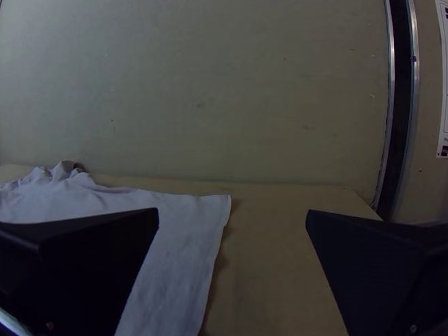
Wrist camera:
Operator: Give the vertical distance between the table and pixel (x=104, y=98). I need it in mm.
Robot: 198mm
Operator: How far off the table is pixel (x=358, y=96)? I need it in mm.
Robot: 233mm
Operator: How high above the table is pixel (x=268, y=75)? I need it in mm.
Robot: 257mm
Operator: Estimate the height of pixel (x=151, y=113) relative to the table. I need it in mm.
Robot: 155mm
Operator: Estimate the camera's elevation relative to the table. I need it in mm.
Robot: 205mm
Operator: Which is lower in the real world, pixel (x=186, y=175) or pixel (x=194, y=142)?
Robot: pixel (x=186, y=175)
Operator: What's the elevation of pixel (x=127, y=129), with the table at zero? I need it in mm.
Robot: 115mm
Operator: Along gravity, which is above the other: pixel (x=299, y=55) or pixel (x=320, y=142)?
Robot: pixel (x=299, y=55)
